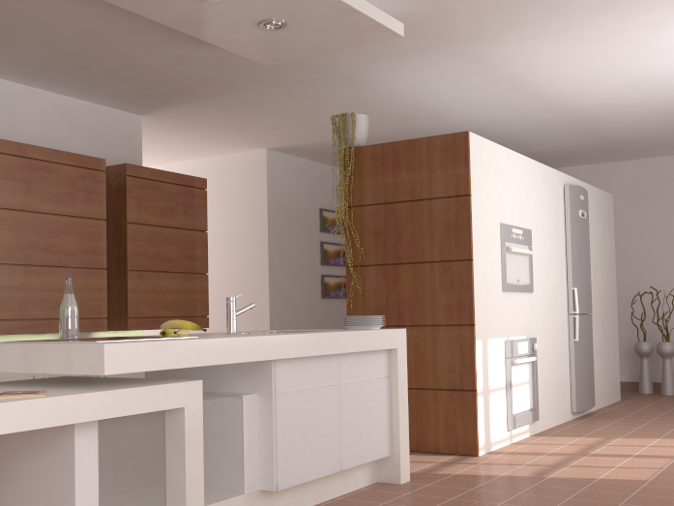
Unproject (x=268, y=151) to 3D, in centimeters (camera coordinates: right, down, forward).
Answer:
(-67, -98, 831)

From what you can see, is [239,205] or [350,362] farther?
[239,205]

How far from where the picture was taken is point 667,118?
7.46 m

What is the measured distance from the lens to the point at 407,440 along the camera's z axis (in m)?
4.49

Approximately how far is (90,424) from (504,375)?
3458mm

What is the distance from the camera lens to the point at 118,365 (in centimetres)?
275

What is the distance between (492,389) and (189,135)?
3674 millimetres

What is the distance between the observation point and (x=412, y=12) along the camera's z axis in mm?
4670

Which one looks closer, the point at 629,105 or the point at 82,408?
the point at 82,408

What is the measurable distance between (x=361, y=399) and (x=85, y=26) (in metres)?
2.54

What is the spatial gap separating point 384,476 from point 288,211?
14.6 ft

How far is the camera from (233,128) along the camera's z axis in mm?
7354

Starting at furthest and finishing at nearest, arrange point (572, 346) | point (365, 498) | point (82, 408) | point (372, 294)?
point (572, 346) > point (372, 294) > point (365, 498) > point (82, 408)

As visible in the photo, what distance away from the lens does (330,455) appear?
3896 mm

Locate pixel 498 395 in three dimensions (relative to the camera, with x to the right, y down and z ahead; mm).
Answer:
(1044, 921, 5563)

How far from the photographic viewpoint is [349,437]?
4054 millimetres

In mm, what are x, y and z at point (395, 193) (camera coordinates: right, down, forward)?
(376, -382, 5599)

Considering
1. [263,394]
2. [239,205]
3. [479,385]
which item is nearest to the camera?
[263,394]

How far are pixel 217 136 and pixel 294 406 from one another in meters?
4.45

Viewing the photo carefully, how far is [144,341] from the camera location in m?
2.98

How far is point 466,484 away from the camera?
172 inches

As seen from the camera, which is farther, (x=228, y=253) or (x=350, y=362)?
(x=228, y=253)

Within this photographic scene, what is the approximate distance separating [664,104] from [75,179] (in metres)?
4.57
